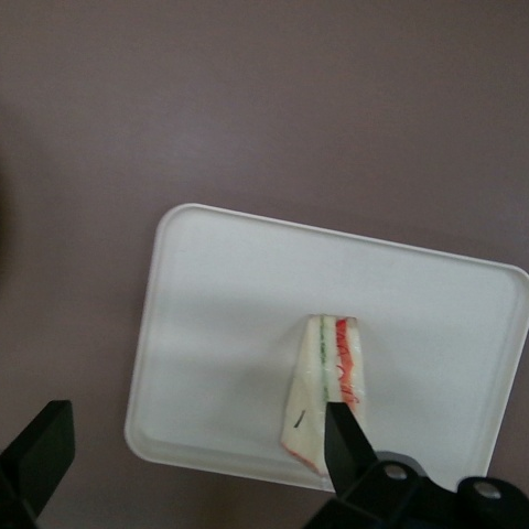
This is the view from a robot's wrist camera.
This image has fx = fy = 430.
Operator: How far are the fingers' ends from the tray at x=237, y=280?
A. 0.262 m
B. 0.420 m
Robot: A
